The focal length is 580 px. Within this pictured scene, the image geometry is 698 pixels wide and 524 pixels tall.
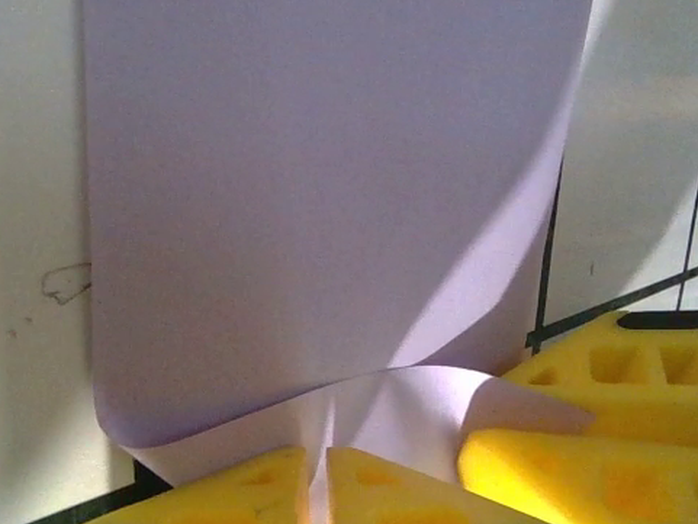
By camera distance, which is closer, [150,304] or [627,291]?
[150,304]

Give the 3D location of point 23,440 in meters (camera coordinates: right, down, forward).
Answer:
(-0.037, 0.020, 0.062)

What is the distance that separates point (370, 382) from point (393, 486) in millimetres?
25

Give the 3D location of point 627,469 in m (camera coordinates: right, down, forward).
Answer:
(0.047, 0.035, 0.101)

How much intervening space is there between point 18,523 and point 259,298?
0.131 feet

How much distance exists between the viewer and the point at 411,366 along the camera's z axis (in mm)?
108

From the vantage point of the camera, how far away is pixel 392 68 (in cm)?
9.1

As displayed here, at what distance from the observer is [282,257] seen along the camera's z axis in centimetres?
8.3

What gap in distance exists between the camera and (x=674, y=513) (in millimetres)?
93

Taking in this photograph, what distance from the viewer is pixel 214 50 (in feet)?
0.227

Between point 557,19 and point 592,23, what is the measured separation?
0.051ft

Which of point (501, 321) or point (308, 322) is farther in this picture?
point (501, 321)

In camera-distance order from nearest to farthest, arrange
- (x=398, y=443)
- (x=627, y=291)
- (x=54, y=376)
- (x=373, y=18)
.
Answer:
(x=54, y=376) < (x=373, y=18) < (x=398, y=443) < (x=627, y=291)

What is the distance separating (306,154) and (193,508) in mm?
50

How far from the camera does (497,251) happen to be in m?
0.122

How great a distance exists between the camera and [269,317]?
0.272ft

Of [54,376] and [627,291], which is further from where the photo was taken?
[627,291]

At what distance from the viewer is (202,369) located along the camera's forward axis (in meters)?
0.076

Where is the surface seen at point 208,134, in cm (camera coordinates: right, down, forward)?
(-1.8, -1.6, 7.1)

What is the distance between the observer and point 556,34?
12.2 centimetres

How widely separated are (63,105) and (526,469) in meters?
0.094

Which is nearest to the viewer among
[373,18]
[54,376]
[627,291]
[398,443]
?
[54,376]

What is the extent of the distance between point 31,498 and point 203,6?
2.42 inches
